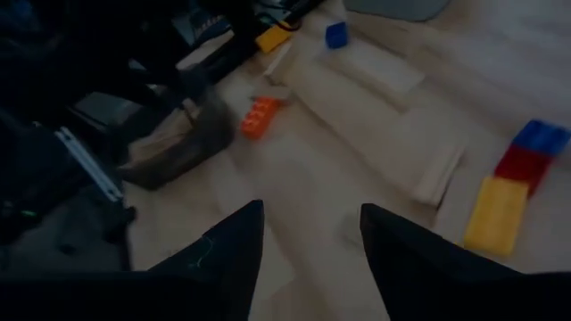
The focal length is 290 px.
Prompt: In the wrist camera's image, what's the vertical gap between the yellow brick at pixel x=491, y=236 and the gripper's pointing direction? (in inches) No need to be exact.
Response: down 3 inches

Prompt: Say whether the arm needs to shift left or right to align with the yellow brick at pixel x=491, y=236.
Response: right

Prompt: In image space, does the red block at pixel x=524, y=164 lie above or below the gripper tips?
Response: above

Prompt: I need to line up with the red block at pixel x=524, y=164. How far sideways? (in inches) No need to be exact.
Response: right 8 inches

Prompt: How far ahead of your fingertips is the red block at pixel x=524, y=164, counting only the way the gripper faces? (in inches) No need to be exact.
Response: 5 inches

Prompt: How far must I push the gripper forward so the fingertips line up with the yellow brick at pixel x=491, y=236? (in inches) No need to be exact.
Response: 4 inches

